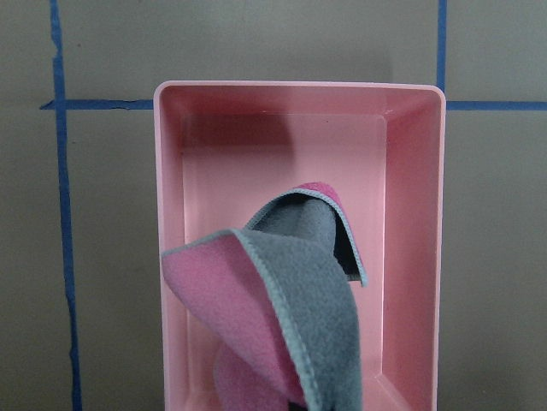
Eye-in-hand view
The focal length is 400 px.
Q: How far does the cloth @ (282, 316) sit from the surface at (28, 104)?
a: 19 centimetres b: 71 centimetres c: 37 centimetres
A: c: 37 centimetres
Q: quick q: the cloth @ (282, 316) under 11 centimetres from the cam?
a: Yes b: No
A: b: No
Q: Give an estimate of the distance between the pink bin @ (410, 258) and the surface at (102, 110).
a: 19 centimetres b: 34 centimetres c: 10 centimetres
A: b: 34 centimetres
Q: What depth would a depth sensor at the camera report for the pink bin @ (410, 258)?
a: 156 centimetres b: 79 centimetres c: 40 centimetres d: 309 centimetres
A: c: 40 centimetres
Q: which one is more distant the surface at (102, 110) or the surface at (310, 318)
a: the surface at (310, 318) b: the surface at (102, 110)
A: b: the surface at (102, 110)
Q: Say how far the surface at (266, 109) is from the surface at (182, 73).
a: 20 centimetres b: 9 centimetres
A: b: 9 centimetres
